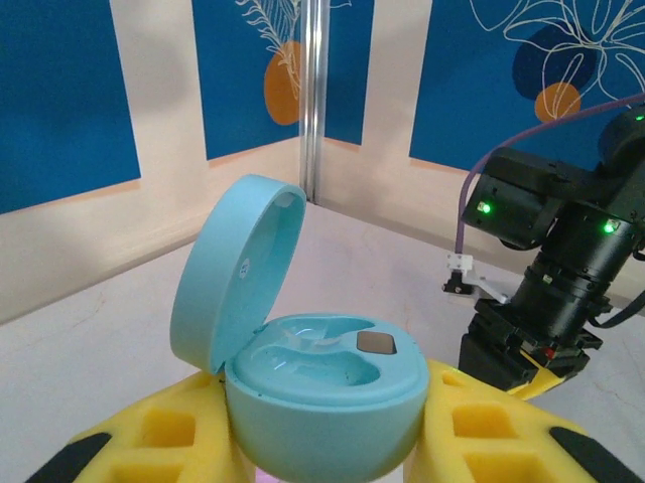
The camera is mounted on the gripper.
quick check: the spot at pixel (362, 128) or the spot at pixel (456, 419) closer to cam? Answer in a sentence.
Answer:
Of the spot at pixel (362, 128) and the spot at pixel (456, 419), the shallower in depth is the spot at pixel (456, 419).
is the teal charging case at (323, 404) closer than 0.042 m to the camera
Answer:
no
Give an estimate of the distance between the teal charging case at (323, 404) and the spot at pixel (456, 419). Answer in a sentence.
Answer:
The distance from the teal charging case at (323, 404) to the spot at pixel (456, 419) is 0.026 m.
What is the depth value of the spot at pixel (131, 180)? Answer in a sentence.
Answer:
Looking through the camera, the spot at pixel (131, 180) is about 0.601 m away.
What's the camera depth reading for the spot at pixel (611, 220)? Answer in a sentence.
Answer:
The spot at pixel (611, 220) appears at a camera distance of 0.282 m.
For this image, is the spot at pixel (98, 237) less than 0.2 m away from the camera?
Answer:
no
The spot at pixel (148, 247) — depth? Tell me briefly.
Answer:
The depth of the spot at pixel (148, 247) is 0.662 m.
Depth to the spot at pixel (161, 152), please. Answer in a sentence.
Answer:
The camera sees the spot at pixel (161, 152) at a depth of 0.625 m.
